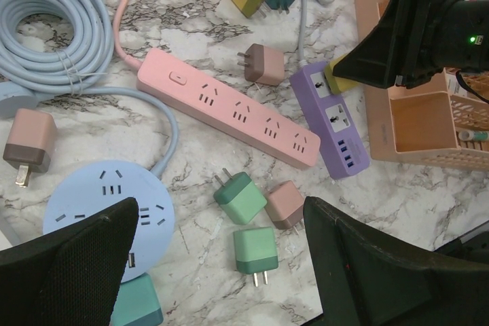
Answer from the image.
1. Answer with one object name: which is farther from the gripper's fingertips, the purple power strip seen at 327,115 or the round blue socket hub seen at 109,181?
purple power strip
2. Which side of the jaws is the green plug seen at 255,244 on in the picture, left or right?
right
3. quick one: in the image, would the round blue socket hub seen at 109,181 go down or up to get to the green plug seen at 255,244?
down
